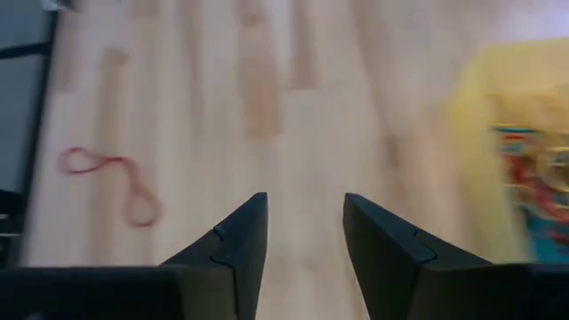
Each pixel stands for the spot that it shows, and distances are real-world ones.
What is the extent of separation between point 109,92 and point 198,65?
10.8cm

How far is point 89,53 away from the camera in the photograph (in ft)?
1.154

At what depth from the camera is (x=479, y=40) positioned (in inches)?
11.84

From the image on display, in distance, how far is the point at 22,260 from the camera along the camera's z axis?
0.287 m

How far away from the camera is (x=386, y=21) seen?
32.0 cm

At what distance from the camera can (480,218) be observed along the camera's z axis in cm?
24.3

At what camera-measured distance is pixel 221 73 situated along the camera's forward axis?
32.4 centimetres

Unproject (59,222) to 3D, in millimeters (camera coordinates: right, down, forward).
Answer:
(-230, 65, 294)

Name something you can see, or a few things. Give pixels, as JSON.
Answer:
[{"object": "red rubber band", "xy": [116, 160]}]

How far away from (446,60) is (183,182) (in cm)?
29.8

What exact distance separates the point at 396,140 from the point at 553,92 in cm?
15.6

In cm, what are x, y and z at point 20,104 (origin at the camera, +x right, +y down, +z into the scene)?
(-31.2, -6.4, 34.0)

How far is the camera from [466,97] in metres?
0.255

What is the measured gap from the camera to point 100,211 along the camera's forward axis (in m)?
0.294

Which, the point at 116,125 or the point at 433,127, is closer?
the point at 433,127

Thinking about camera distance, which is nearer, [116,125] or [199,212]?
[199,212]

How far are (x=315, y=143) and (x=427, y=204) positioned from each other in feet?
0.384

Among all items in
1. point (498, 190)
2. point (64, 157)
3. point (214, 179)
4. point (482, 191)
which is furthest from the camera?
point (64, 157)
